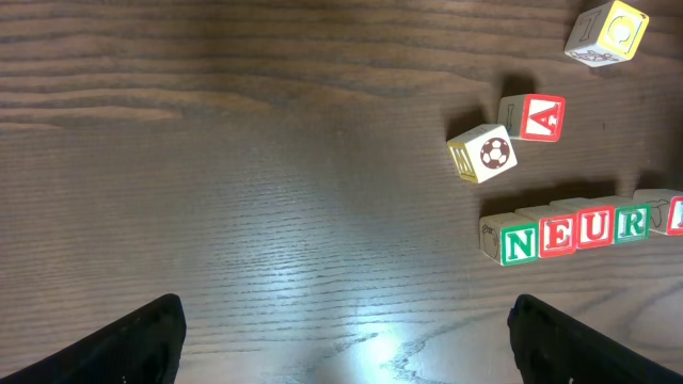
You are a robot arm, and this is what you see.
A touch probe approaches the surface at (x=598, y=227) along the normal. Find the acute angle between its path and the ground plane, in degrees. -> 89°
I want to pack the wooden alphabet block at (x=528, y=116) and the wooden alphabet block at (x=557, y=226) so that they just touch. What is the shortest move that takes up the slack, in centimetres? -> 5.1 centimetres
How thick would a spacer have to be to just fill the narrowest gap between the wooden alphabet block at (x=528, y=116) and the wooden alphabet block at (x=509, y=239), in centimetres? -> 5.5 centimetres
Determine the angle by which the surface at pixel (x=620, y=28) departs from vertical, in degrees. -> 89°
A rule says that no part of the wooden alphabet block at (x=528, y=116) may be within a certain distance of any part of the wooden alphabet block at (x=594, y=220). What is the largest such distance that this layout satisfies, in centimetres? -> 5.4 centimetres
